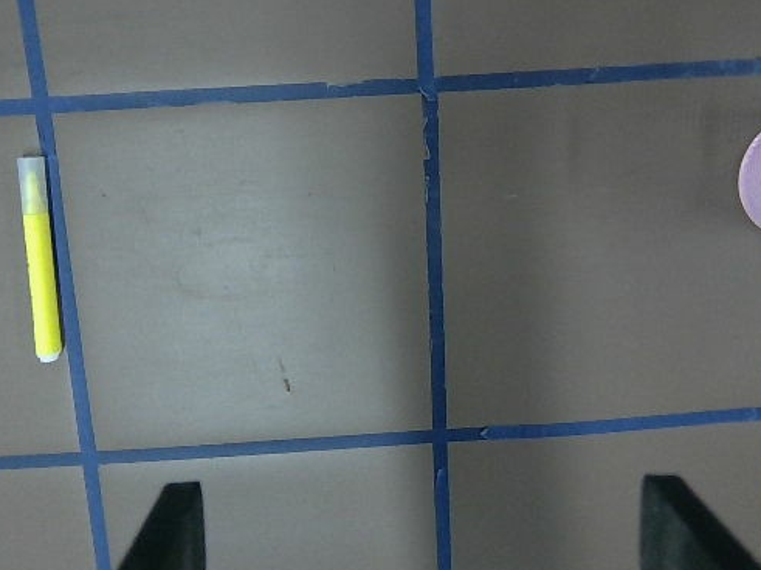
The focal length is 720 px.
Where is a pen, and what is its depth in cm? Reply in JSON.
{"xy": [33, 175], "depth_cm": 44.9}
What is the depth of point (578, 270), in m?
0.477
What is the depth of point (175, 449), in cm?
49.5
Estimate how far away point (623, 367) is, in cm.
49.2
